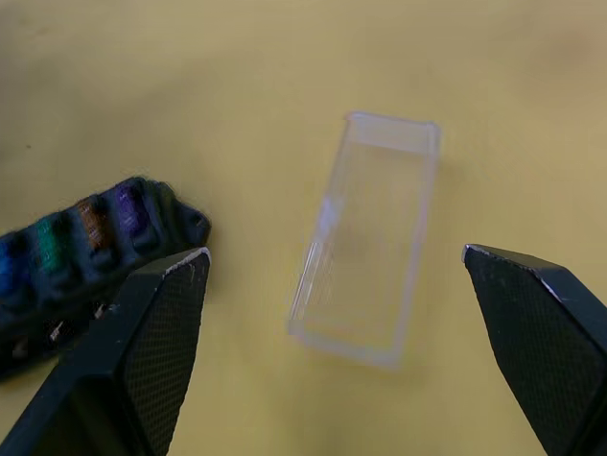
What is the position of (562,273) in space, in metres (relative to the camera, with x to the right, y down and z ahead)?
(0.050, 0.009, 0.072)

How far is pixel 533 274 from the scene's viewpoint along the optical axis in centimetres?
7.3

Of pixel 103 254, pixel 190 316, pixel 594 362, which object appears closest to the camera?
pixel 594 362

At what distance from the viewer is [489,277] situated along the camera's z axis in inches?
3.54

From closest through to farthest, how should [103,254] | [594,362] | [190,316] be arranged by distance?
[594,362] → [190,316] → [103,254]

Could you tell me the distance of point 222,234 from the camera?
16.6cm

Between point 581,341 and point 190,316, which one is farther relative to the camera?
point 190,316

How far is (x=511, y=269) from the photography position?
8.0 cm

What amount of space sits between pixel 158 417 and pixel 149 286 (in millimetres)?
23

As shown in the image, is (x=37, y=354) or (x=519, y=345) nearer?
(x=519, y=345)

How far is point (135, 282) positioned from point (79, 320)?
0.096 m

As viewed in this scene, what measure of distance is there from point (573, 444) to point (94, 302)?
153 millimetres

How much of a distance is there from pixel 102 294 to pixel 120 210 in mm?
33

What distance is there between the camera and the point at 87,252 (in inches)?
5.75

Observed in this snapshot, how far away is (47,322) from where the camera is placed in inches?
5.69

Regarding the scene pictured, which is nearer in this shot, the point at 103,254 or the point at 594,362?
the point at 594,362

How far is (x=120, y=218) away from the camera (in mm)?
149

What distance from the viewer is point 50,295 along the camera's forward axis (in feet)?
0.467

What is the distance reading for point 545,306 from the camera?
69 millimetres

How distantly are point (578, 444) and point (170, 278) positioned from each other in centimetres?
7.8

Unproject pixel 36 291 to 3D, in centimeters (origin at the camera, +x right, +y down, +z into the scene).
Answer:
(-10.2, 2.4, 14.3)

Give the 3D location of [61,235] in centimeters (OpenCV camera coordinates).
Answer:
(-9.7, 0.3, 14.9)
